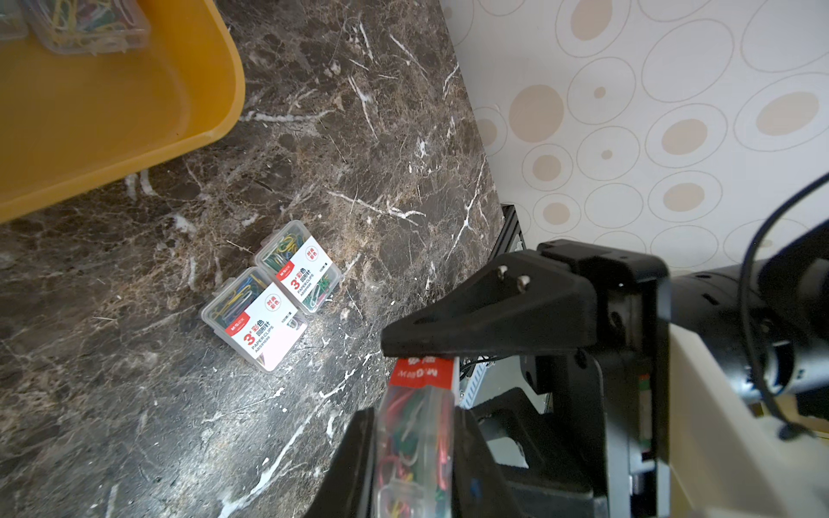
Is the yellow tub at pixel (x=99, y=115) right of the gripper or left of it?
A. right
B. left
B
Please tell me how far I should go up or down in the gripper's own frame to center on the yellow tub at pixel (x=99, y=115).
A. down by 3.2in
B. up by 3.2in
B
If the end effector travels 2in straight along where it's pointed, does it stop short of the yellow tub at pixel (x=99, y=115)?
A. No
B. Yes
B
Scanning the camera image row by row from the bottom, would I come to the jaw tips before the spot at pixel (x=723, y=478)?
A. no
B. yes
A
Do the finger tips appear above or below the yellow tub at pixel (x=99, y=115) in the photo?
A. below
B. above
A
